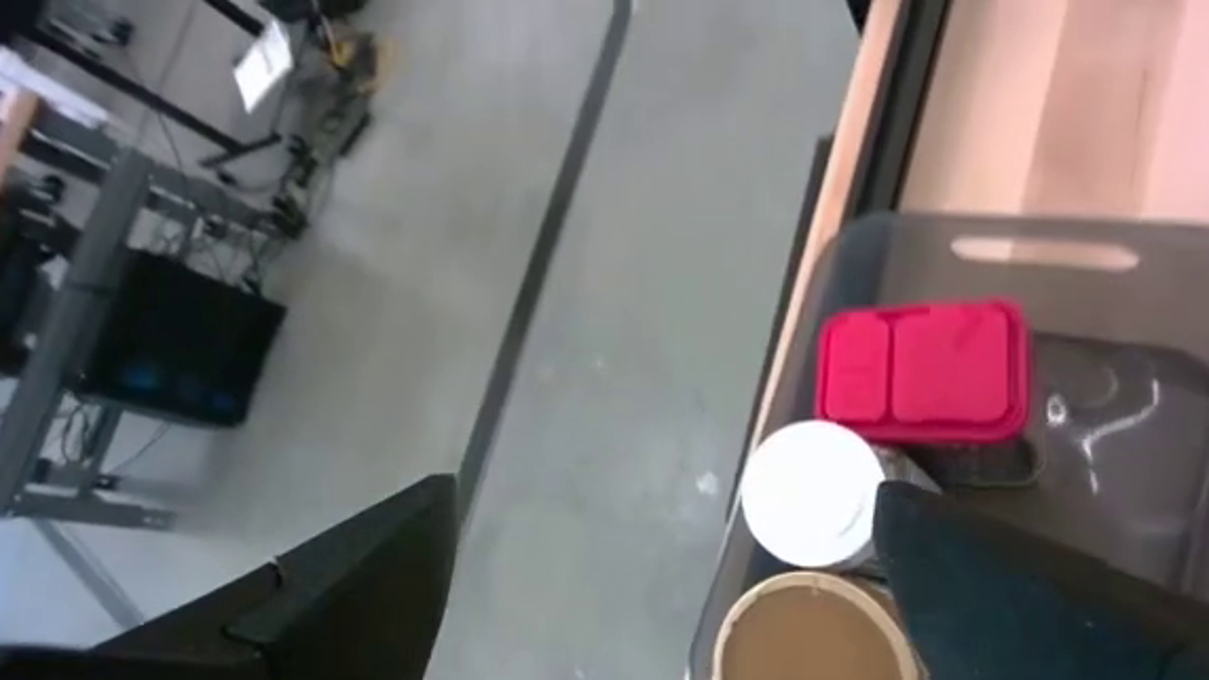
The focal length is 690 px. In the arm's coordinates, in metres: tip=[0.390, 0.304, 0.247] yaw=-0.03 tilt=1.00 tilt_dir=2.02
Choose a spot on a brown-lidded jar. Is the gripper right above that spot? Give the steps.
Brown-lidded jar: pixel (812, 659)
Going straight down, the gripper lands at: (872, 603)
Error right in the image ≈ -0.019 m
Error up in the image ≈ -0.013 m
Image right, in the arm's axes = (cos(yaw), sin(yaw)) = (cos(-0.03), sin(-0.03)) = (1.000, -0.030)
Image up, in the arm's axes = (-sin(yaw), cos(yaw)) = (0.030, 1.000)
Move = error right × image right + error up × image up = -0.019 × (1.000, -0.030) + (-0.013) × (0.030, 1.000) = (-0.019, -0.012) m
Target = tip + move = (0.390, 0.304) + (-0.019, -0.012) = (0.371, 0.292) m
Length of the move = √((-0.019)² + (-0.012)²) = 0.022 m
Lined up (within 0.02 m)? 0.022 ≥ 0.02, so no
